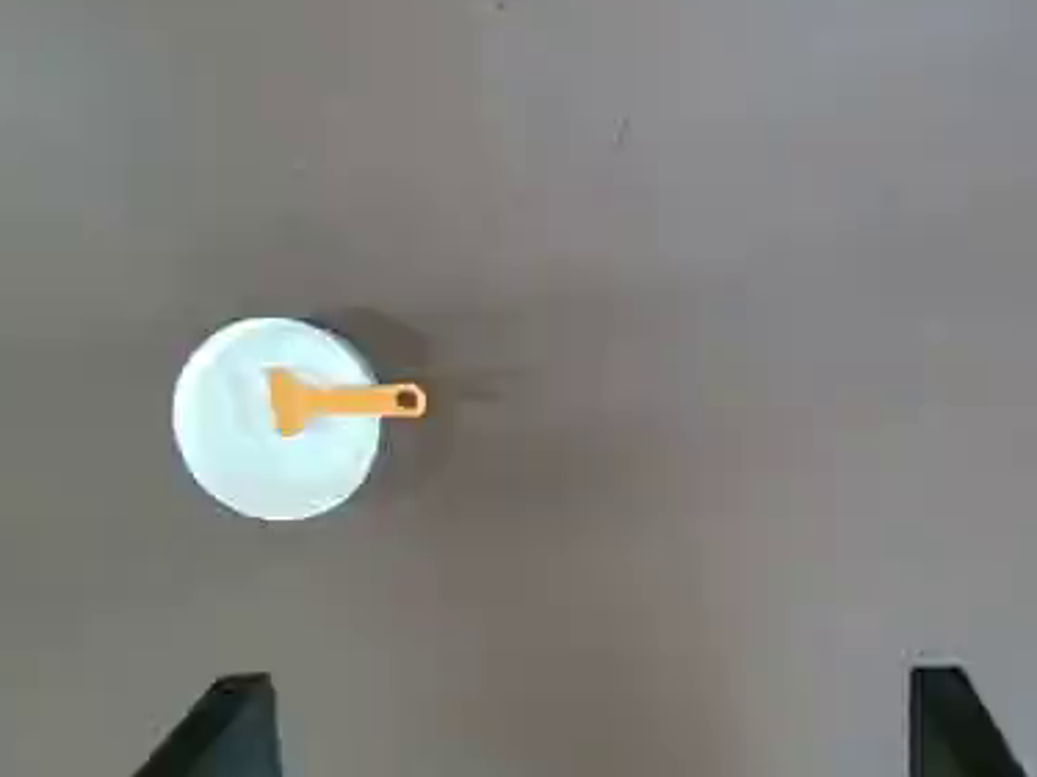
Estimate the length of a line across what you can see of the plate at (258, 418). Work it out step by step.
Real size ≈ 11.6 cm
Opposite edges: (172, 420), (377, 420)
Size in pixels = 377 - 172 = 205 px
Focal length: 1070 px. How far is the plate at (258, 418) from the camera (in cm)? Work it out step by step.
Depth = focal length * real size / size in pixels = 1070 * 11.6 / 205 = 60.5 cm
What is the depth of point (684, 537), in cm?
66.4
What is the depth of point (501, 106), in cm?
62.6
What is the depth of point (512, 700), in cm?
68.3
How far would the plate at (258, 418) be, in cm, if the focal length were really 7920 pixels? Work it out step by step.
Depth = focal length * real size / size in pixels = 7920 * 11.6 / 205 = 448.2 cm
